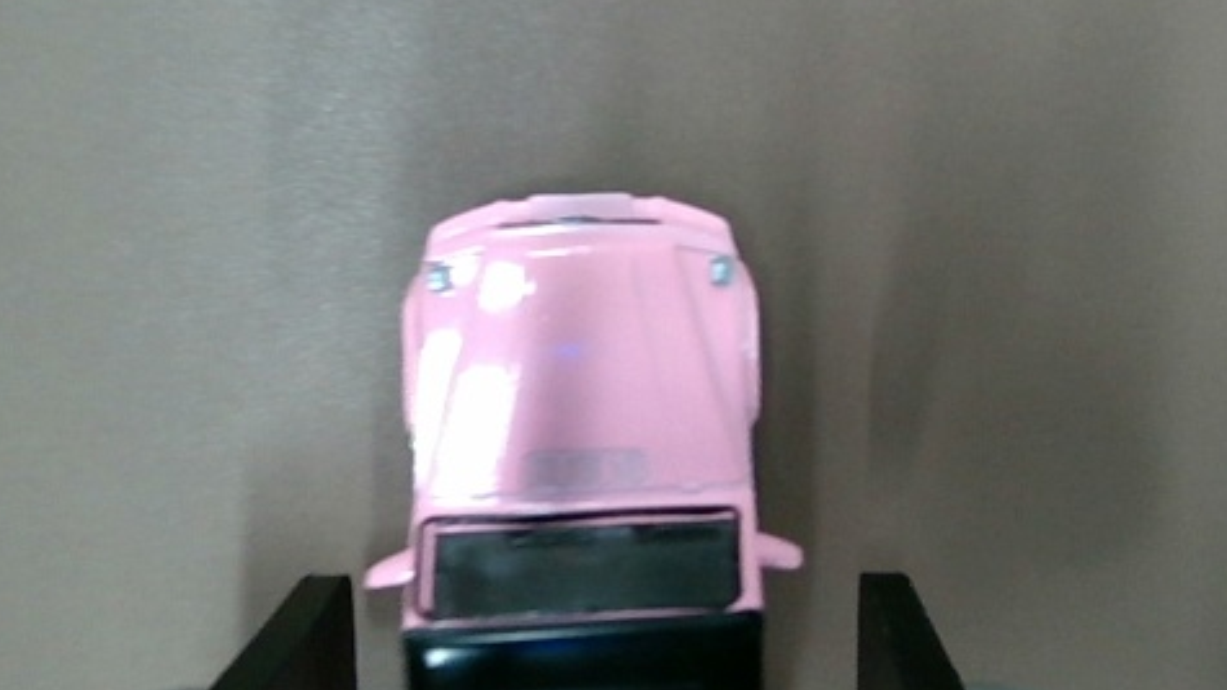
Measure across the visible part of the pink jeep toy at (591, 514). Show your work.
Physical size ~ 4.6 cm
Edge pixels: (412, 514), (755, 514)
Apparent size = 755 - 412 = 343 px
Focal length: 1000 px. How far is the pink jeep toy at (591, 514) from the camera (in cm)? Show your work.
Distance = focal length * physical size / apparent size = 1000 * 4.6 / 343 = 13.4 cm
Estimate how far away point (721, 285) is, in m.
0.14
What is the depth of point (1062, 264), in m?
0.17
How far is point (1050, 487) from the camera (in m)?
0.17
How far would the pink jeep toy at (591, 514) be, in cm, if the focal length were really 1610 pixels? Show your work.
Distance = focal length * physical size / apparent size = 1610 * 4.6 / 343 = 21.6 cm
